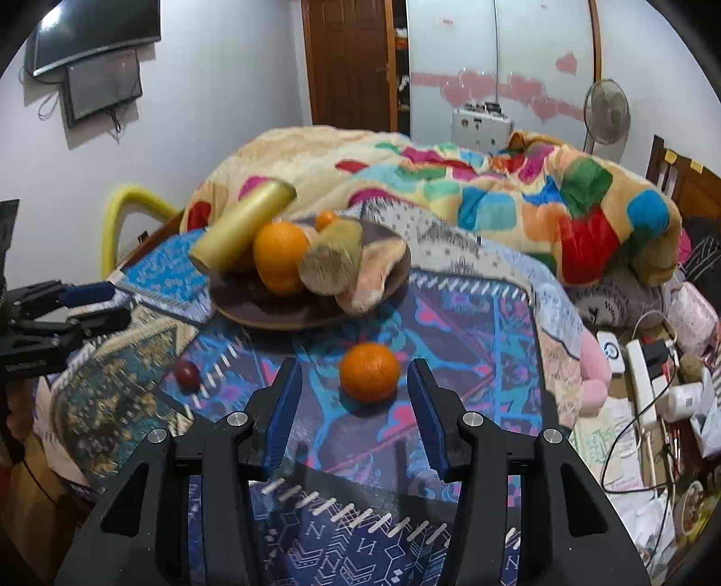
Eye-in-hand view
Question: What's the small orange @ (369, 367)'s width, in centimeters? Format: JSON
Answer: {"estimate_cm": 3.5}

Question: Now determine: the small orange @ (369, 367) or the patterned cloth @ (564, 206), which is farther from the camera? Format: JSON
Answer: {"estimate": "patterned cloth"}

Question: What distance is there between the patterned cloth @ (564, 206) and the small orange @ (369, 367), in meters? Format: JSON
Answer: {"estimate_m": 0.567}

